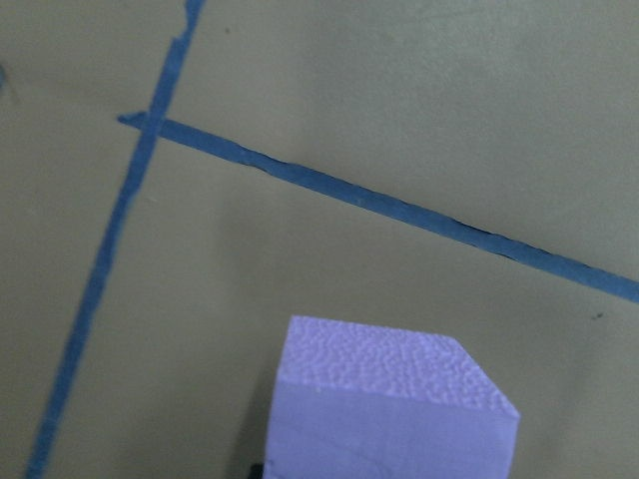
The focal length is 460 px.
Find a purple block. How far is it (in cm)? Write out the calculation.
Pixel: (375, 403)
Edge pixels: (273, 396), (516, 426)
Span in the image = √((516 − 273)² + (426 − 396)²) = 245 px
Physical span ≈ 6.8 cm
Depth = focal length × physical span ÷ span in the image = 460 × 6.8 ÷ 245 = 12.8 cm
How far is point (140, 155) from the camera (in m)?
0.239
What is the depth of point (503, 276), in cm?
23.1
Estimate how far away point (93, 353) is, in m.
0.239
